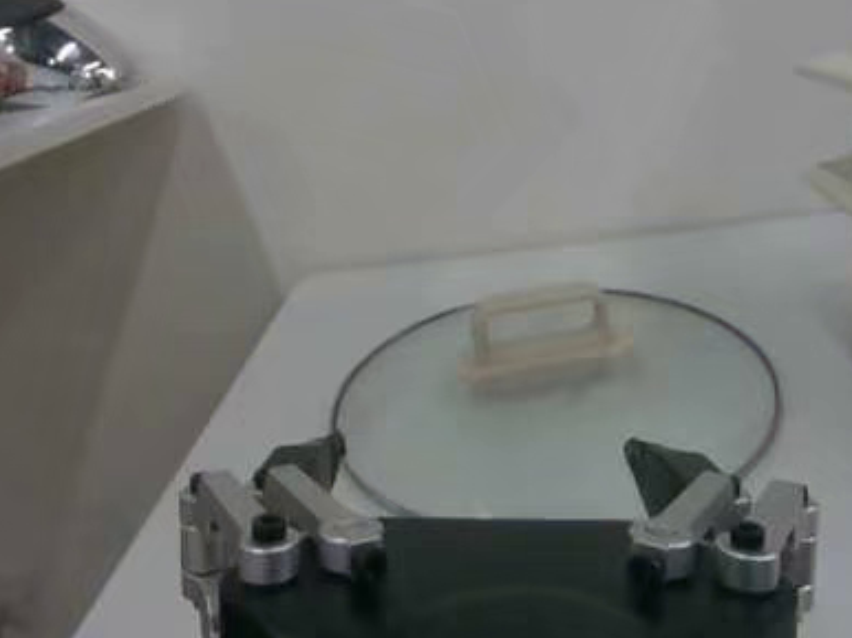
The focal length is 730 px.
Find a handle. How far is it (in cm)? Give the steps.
Location: (548, 352)
Endpoints: (535, 290), (548, 369)
Span in pixels = √((548 - 535)² + (369 - 290)²) = 80 px
Actual span ≈ 5.0 cm
Depth = focal length · actual span / span in pixels = 730 · 5.0 / 80 = 45.6 cm
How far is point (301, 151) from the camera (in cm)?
68.4
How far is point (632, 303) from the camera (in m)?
0.56
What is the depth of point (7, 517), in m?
0.86
